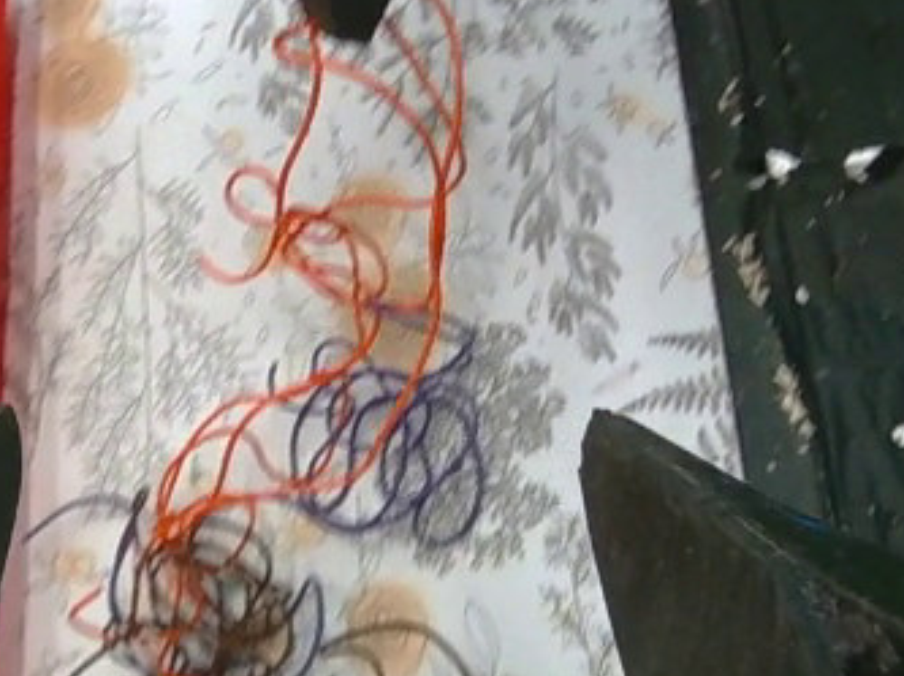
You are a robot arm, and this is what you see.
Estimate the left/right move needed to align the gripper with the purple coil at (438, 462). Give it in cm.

right: 4.4

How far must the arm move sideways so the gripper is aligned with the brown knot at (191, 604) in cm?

left: 3.9

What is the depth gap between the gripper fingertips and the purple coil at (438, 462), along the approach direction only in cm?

10.6

